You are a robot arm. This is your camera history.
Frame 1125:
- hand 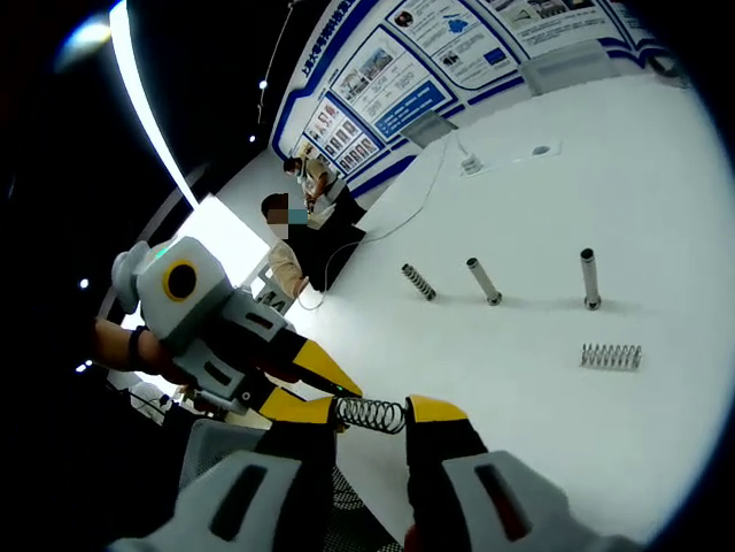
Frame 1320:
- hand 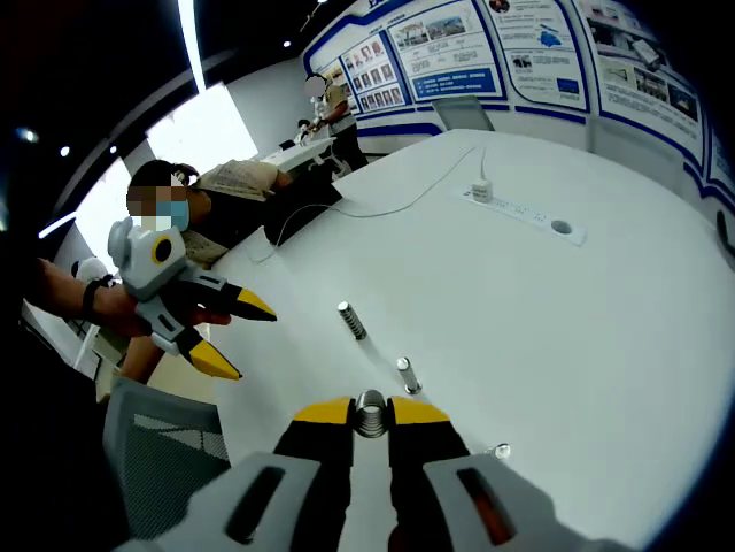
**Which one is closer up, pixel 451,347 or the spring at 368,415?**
The spring at 368,415.

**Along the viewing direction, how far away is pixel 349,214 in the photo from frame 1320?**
54.4 cm.

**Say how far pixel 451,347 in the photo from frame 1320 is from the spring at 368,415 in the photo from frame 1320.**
16.9 cm.

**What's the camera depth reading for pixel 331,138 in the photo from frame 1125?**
304.4 cm.

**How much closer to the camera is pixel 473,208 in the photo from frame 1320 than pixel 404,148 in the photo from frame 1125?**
215.1 cm.

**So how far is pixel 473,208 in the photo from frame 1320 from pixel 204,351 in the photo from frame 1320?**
46.0 cm.

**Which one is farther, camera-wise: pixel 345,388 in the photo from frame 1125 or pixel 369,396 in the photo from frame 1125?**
Pixel 369,396 in the photo from frame 1125.

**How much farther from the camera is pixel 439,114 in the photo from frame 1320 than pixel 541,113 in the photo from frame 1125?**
68.4 cm.

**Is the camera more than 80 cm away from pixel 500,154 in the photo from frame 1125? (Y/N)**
N.

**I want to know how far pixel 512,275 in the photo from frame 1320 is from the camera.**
28.0 cm.

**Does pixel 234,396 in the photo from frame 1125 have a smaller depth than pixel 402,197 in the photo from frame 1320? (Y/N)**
Y.

